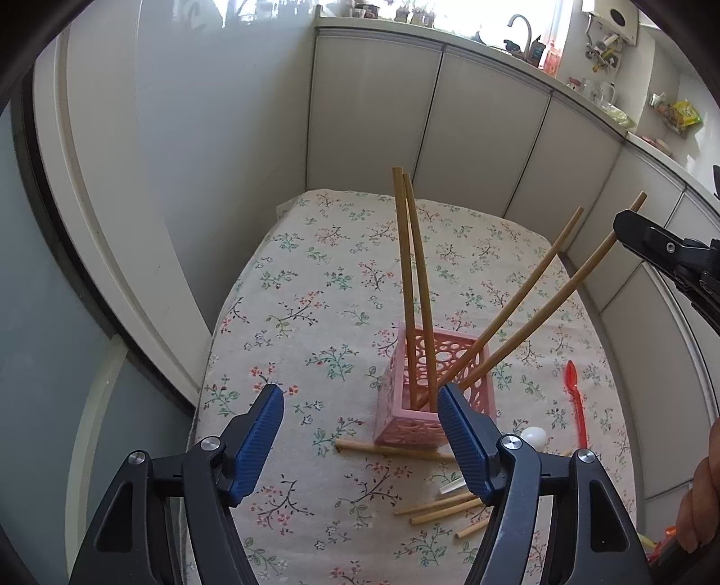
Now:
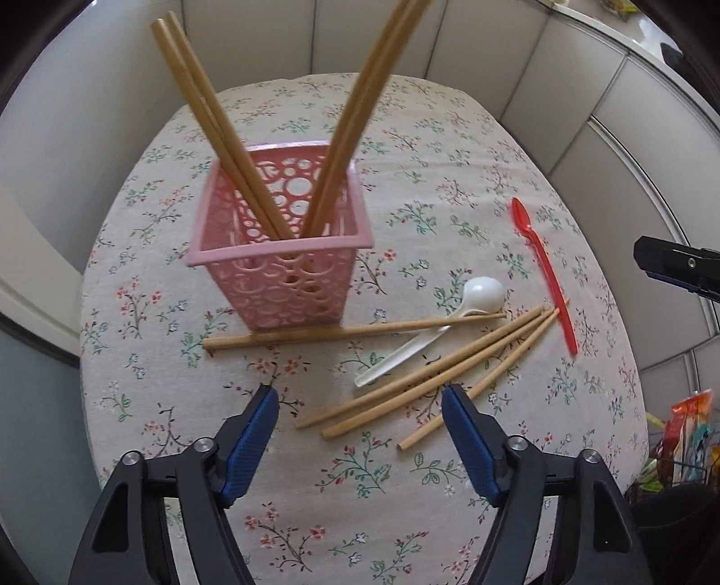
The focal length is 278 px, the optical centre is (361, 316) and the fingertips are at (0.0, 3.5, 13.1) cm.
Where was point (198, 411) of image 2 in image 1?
[318, 489]
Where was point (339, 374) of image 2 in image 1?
[430, 483]
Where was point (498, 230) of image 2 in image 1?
[552, 388]
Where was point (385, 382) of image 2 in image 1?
[458, 493]
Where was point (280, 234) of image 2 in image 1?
[429, 390]
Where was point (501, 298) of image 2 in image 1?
[543, 443]
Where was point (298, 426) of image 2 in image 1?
[395, 513]
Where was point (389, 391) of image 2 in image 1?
[459, 499]
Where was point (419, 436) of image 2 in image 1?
[470, 530]
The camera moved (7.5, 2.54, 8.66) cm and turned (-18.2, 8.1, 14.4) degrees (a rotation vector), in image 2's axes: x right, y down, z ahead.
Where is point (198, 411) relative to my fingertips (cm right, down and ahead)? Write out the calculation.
Match in image 1: (318, 489)
Lens distortion: too large to triangulate
Depth by eye: about 16.4 cm
Right of the camera: about -11.5 cm
Down from the camera: about 6.8 cm
From the fingertips = (right, down, depth) - fingertips = (-11.5, 6.8, 16.4) - (0.0, 3.5, 13.1) = (-11.5, 3.3, 3.3) cm
Between the fingers? no
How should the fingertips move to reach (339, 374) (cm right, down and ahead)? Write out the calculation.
Match in image 1: (430, 483)
Lens distortion: too large to triangulate
Depth by eye: about 19.0 cm
Right of the camera = (x - centre x) * depth / focal length = (339 - 361) * 19.0 / 278 = -1.5 cm
Down from the camera = (y - centre y) * depth / focal length = (374 - 316) * 19.0 / 278 = 4.0 cm
From the fingertips = (right, down, depth) - fingertips = (-1.5, 4.0, 19.0) - (0.0, 3.5, 13.1) = (-1.5, 0.5, 5.9) cm
Between the fingers? no
